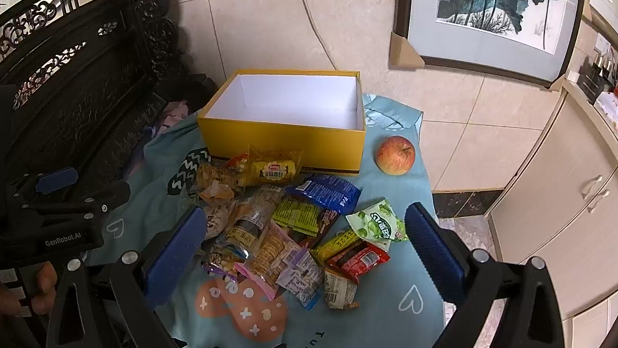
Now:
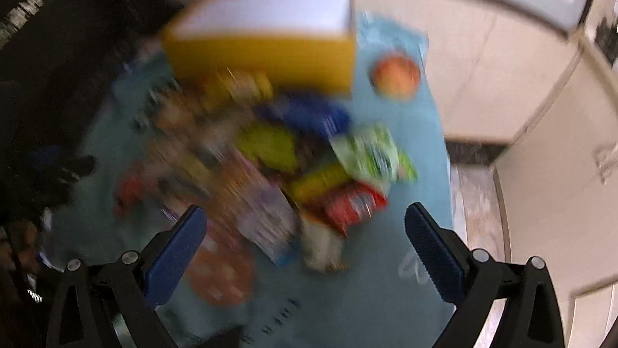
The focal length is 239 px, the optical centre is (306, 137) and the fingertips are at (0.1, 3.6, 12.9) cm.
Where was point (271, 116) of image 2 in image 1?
[296, 194]
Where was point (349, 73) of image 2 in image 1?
[358, 157]
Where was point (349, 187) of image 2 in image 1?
[359, 245]
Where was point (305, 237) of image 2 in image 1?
[327, 285]
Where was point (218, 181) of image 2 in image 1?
[258, 244]
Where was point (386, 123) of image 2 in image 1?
[387, 196]
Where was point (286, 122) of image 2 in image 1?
[309, 199]
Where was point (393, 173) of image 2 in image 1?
[393, 235]
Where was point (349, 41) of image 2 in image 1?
[359, 128]
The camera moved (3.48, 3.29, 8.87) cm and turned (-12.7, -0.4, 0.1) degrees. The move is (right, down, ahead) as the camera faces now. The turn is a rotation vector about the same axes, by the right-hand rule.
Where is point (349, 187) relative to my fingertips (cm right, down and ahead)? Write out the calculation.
In image 1: (359, 245)
Lens distortion: small
Without the rotation = (359, 245) rotated by (12.7, 0.4, -0.1) degrees = (357, 186)
Shift in x = 357 - 349 = 8 px, too small to triangulate
Estimated depth ≈ 27.8 cm
Right of the camera = (x - centre x) * depth / focal length = (349 - 306) * 27.8 / 239 = 5.0 cm
Down from the camera = (y - centre y) * depth / focal length = (187 - 137) * 27.8 / 239 = 5.8 cm
Offset = (right, down, depth) - fingertips = (5.0, 5.8, 27.8) - (0.1, 3.6, 12.9) = (4.9, 2.2, 14.9) cm
If I closed now, would that point be between the fingertips? no
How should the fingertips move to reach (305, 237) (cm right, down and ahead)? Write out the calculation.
In image 1: (327, 285)
Lens distortion: too large to triangulate
Estimated depth ≈ 23.9 cm
Right of the camera ≈ -0.1 cm
Down from the camera ≈ 10.6 cm
Offset = (right, down, depth) - fingertips = (-0.1, 10.6, 23.9) - (0.1, 3.6, 12.9) = (-0.2, 7.0, 11.0) cm
If I closed now, would that point be between the fingertips? no
